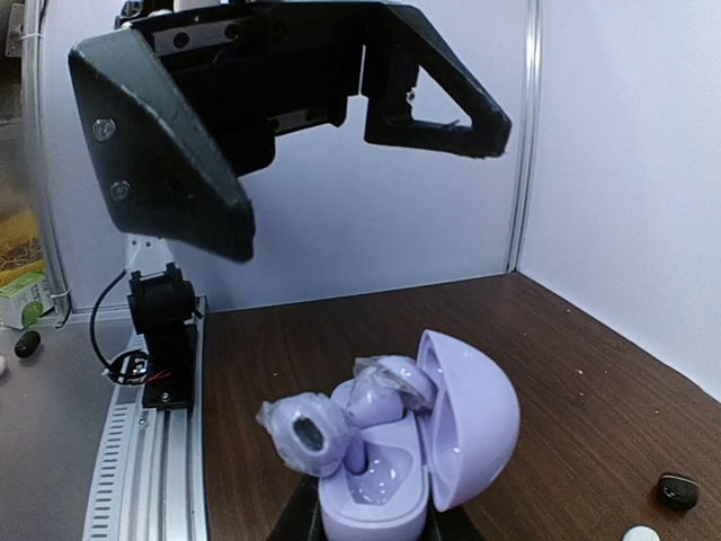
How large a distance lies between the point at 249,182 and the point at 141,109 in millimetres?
610

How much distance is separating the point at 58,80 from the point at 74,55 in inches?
25.55

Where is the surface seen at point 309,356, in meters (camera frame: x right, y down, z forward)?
(-0.083, 0.129, 0.546)

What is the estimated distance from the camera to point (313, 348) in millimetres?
565

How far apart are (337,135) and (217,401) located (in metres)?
0.490

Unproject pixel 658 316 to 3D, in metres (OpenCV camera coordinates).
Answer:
(0.522, 0.086, 0.541)

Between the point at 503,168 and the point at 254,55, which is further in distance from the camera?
the point at 503,168

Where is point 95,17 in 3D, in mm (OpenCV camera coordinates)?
(-456, -422, 432)

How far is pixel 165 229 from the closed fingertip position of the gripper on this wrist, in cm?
8.5

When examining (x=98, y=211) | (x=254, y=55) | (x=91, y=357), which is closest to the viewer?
(x=254, y=55)

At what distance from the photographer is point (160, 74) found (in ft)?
0.237

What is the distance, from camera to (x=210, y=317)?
632 millimetres

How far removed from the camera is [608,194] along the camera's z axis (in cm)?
63.0

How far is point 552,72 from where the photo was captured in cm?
71.1

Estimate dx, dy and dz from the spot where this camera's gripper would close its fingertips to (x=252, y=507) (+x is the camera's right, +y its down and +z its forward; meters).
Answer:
(-0.109, 0.172, 0.210)

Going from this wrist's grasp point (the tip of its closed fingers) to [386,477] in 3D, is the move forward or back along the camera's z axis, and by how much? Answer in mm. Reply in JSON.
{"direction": "back", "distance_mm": 27}

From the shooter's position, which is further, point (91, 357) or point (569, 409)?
point (91, 357)

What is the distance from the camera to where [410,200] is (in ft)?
2.532

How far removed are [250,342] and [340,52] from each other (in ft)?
1.653

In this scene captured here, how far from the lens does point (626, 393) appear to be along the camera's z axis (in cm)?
44.9

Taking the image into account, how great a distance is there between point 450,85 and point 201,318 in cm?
61.4

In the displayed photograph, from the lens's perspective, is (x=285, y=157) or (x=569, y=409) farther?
(x=285, y=157)

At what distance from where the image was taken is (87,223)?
1.838 ft

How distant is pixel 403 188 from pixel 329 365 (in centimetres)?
39.7

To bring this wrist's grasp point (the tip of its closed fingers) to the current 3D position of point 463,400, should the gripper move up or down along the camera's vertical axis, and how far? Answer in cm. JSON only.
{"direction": "up", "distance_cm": 3.1}

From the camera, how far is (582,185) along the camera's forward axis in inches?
27.20

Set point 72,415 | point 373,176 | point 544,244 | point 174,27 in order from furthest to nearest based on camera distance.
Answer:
1. point 544,244
2. point 373,176
3. point 72,415
4. point 174,27
